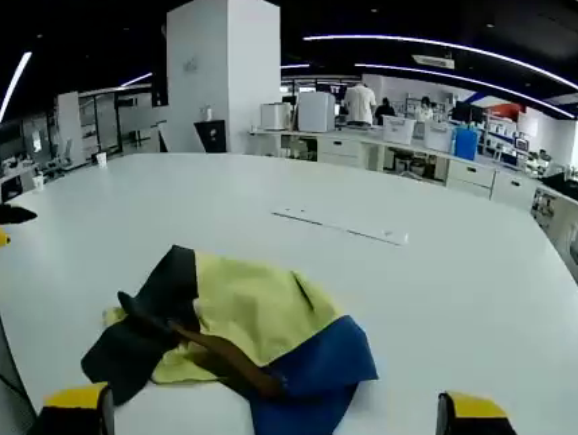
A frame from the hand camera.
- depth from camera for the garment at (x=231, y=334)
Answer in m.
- about 0.26 m
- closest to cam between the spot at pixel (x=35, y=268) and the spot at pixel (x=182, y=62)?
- the spot at pixel (x=35, y=268)
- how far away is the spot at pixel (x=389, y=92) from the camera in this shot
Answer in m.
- about 5.89 m
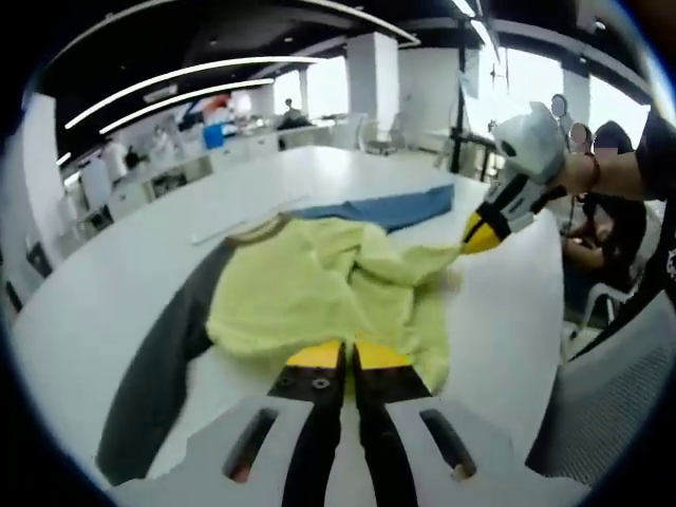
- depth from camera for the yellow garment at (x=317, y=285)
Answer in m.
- about 0.25 m
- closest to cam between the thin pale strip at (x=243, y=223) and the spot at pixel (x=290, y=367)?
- the spot at pixel (x=290, y=367)
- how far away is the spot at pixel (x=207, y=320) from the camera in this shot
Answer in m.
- about 0.22 m
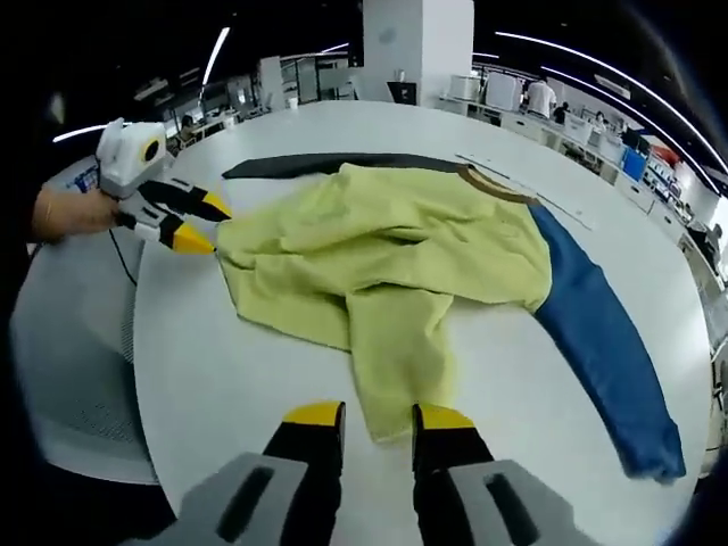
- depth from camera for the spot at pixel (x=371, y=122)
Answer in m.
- about 0.61 m
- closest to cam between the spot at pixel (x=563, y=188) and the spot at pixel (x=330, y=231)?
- the spot at pixel (x=330, y=231)
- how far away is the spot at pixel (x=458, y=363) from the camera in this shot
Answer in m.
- about 0.14 m
